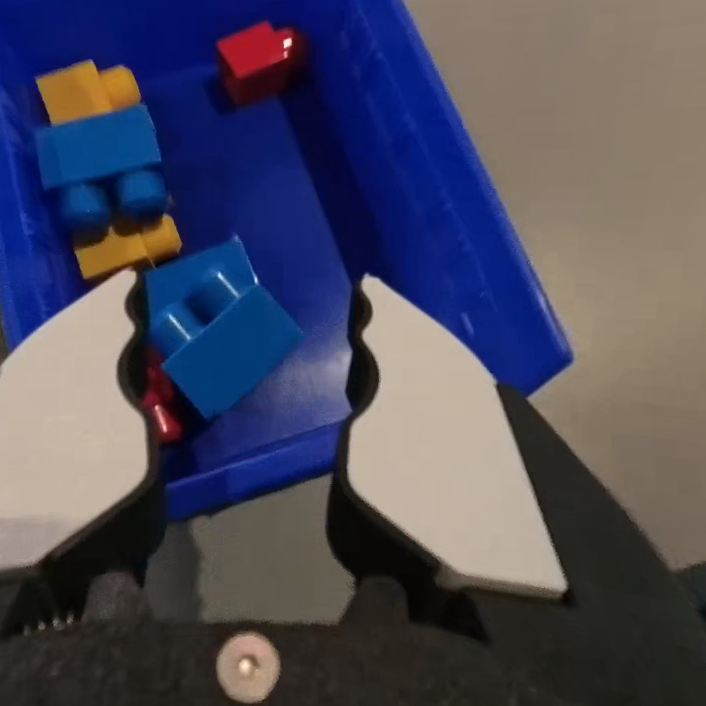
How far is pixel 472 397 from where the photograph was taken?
0.10 metres

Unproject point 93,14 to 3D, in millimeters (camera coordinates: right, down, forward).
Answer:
(-152, -201, 263)

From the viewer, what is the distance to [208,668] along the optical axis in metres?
0.05

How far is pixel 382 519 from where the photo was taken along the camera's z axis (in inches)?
2.82

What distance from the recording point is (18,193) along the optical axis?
0.21 meters

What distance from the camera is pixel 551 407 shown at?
332 mm

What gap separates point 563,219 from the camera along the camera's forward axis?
36.1cm

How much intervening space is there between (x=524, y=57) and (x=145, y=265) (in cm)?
31.0

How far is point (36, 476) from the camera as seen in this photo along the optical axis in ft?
0.22

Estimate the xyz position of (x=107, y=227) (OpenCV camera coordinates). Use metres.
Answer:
(-0.138, -0.071, 0.260)

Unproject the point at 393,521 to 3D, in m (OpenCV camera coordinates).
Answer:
(0.004, 0.022, 0.072)

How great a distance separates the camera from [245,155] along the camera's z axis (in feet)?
1.06

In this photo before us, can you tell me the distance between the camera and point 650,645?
0.215 feet

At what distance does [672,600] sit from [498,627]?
0.02 metres
